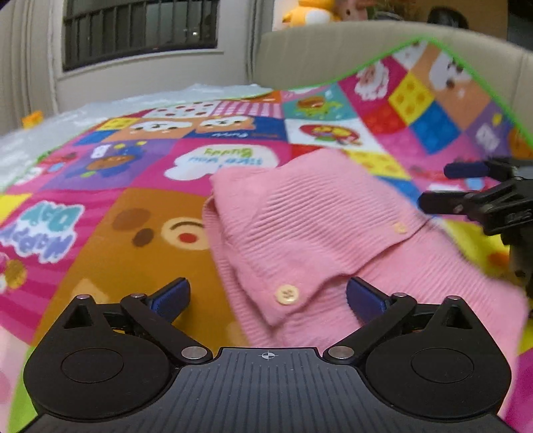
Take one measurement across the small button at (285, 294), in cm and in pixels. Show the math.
Real size: about 1.2 cm
Edge pixels: (275, 294), (298, 294)
Size in the image = 298 - 275 = 23 px
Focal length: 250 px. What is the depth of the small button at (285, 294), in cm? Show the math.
Distance from the camera = focal length * real size / size in the image = 250 * 1.2 / 23 = 13.0 cm
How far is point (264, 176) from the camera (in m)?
0.19
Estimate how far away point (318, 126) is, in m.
0.52
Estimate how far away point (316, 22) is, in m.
0.94
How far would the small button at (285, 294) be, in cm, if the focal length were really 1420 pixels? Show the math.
Distance from the camera = focal length * real size / size in the image = 1420 * 1.2 / 23 = 74.1 cm
